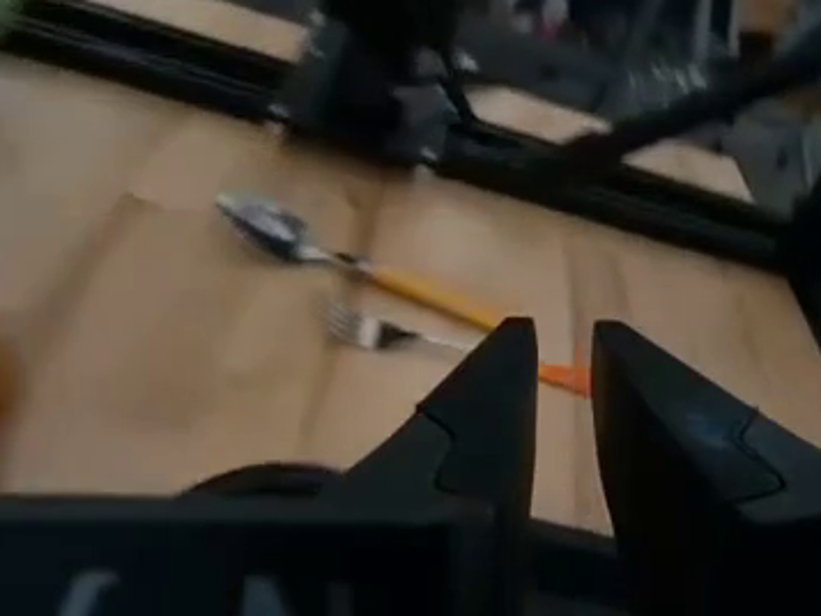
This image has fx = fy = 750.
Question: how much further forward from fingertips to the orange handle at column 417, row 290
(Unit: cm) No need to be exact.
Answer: 32 cm or so.

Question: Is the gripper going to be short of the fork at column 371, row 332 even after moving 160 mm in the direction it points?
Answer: Yes

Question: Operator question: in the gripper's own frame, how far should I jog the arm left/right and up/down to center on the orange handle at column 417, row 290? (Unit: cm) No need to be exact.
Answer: You'd move 7 cm to the left and 13 cm down.

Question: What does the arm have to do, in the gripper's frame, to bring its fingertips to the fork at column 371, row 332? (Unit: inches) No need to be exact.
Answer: Measured from the fingertips in the gripper's frame, the fork at column 371, row 332 lies 3 in to the left, 6 in down and 11 in forward.

